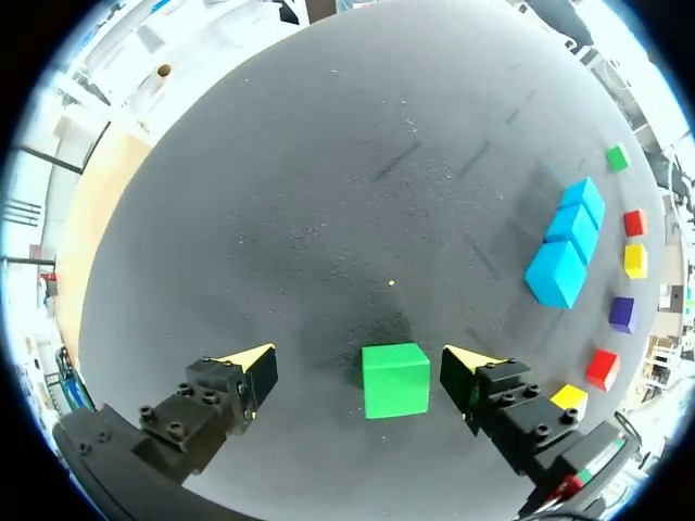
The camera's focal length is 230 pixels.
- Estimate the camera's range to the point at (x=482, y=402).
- ~0.061m
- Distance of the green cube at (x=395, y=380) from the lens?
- ~0.090m
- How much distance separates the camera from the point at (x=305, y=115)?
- ~0.127m
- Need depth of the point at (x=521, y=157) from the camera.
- ~0.126m
